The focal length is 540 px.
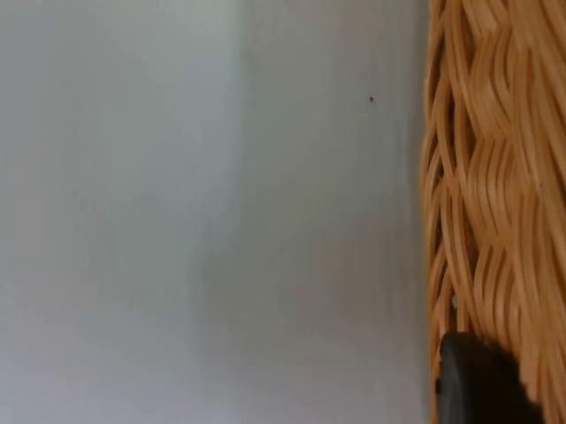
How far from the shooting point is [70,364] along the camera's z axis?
150mm

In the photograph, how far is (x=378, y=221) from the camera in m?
0.179

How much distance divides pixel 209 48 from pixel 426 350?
0.393ft

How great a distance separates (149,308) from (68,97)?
0.064 m

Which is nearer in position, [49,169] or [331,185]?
[49,169]

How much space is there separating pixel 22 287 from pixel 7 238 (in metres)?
0.014

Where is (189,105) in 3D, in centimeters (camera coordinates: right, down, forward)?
(-2.9, -3.5, 16.4)

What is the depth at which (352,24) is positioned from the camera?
0.180 metres

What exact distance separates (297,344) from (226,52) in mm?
93

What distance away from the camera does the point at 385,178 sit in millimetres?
180

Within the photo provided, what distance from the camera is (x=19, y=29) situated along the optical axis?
15.3 cm

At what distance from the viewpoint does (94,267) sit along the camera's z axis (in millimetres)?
154

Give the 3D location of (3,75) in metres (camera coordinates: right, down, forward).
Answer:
(-0.078, -0.040, 0.150)

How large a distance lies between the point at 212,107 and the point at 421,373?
10.9 centimetres

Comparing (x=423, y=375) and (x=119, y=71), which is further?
(x=423, y=375)

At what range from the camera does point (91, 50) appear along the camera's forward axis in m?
0.158

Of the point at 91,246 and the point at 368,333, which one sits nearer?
the point at 91,246

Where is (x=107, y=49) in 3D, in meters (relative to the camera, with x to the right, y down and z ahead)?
(-0.052, -0.050, 0.159)

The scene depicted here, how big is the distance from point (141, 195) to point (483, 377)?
0.337 feet

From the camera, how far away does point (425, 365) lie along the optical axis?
0.181 meters

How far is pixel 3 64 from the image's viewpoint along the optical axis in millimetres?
151
